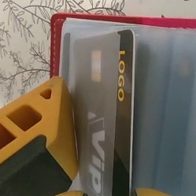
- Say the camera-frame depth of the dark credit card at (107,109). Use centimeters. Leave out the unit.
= 10.9
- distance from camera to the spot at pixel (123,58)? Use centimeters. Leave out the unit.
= 10.2
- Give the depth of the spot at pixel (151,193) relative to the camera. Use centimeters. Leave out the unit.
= 8.6
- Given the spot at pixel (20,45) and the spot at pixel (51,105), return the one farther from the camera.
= spot at pixel (20,45)
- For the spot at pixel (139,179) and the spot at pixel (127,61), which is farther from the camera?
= spot at pixel (139,179)
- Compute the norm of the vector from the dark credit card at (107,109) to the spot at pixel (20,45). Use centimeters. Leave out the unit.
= 10.2
